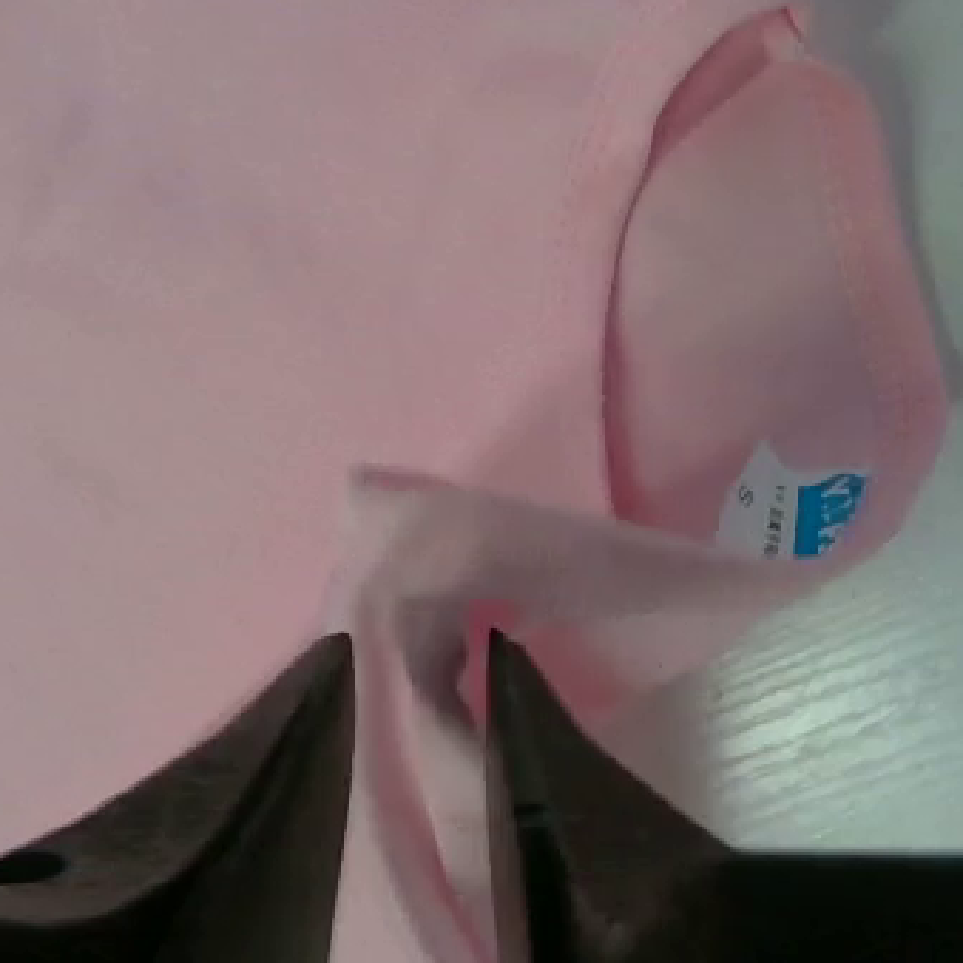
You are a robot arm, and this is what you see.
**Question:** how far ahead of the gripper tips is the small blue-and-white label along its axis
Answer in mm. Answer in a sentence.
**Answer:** Looking down the gripper's axis, the fingertips are behind the small blue-and-white label by 53 mm.

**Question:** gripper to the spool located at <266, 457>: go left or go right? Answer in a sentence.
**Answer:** I don't see any spool in this image.

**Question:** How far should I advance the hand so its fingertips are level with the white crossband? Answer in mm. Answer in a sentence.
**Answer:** This image doesn't seem to have a white crossband in it.

